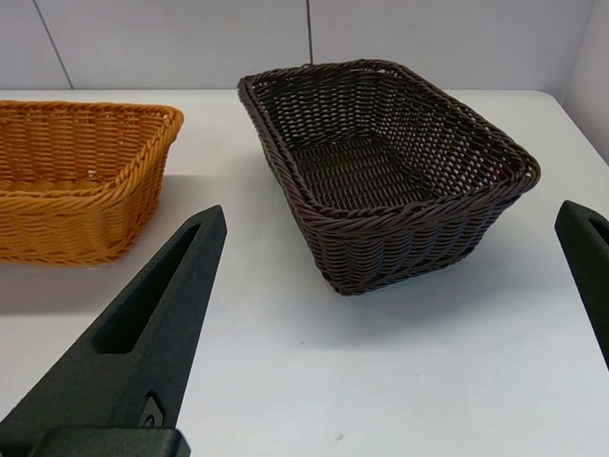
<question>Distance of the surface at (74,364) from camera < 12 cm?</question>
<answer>yes</answer>
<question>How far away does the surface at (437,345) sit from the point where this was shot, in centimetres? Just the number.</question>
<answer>29.9</answer>
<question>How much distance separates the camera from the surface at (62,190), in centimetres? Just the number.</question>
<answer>50.8</answer>
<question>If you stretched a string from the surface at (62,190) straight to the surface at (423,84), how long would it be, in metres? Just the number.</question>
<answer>0.409</answer>
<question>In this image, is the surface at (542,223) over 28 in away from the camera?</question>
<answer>no</answer>
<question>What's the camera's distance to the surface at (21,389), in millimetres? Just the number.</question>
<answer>309</answer>
